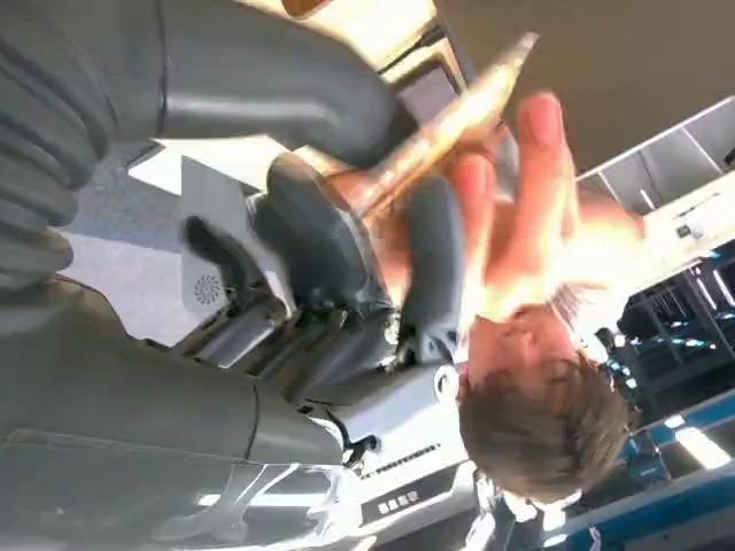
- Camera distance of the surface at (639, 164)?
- around 2303 millimetres
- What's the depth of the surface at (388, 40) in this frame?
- around 503 millimetres
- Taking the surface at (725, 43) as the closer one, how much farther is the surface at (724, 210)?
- around 1986 millimetres
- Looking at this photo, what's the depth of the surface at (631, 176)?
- around 2316 millimetres
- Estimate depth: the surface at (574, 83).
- around 358 millimetres
